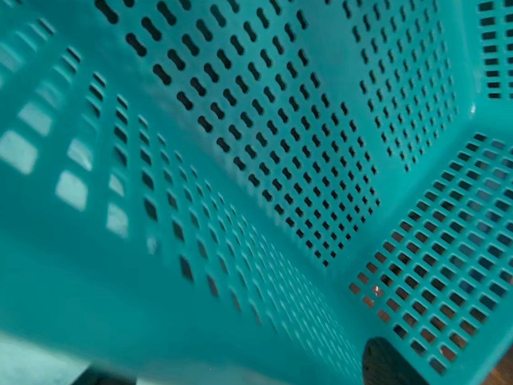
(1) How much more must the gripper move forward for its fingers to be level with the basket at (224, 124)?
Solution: 8.4 centimeters
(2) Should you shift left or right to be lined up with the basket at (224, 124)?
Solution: left
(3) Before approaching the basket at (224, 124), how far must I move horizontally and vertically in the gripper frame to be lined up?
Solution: left 1.4 centimeters, then up 3.1 centimeters
